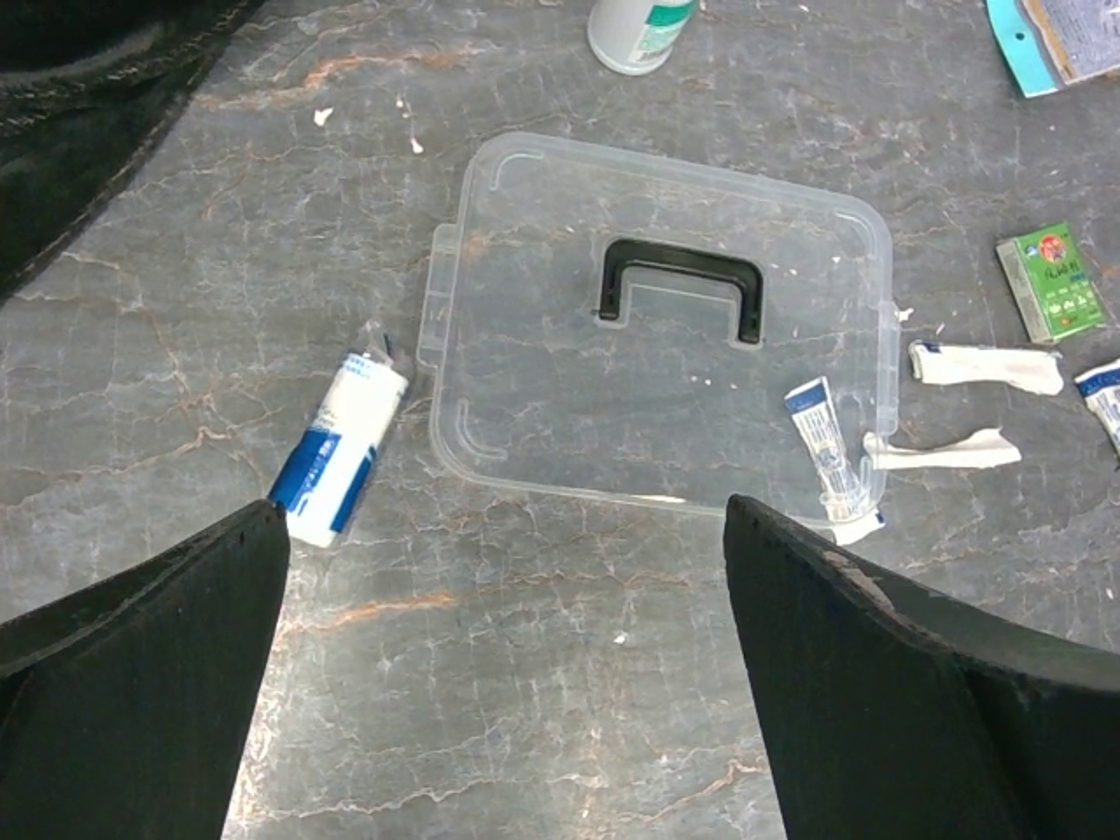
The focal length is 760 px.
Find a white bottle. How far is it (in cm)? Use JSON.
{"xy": [637, 56], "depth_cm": 37.9}
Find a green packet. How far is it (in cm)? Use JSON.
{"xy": [1043, 263], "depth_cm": 39.5}
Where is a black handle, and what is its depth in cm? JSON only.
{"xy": [632, 252], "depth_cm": 35.4}
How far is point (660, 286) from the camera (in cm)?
35.3
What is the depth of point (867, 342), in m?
0.394
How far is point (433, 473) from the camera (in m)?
0.351
